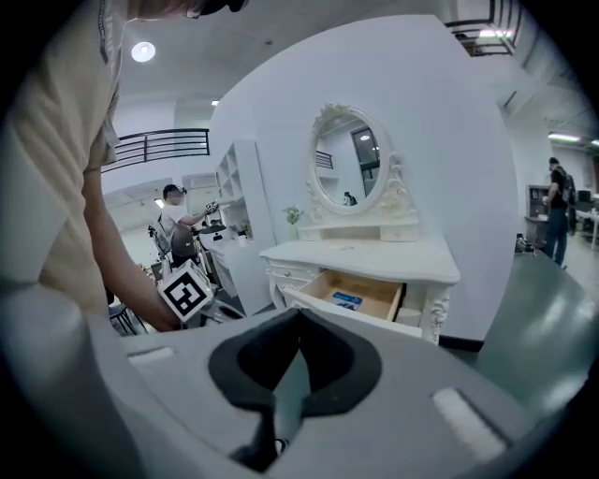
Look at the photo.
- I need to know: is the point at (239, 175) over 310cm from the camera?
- No
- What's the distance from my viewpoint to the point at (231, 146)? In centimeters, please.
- 134.4cm
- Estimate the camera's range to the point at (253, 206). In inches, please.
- 58.2in
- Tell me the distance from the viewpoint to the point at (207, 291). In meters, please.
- 0.187m
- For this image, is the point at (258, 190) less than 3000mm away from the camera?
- Yes
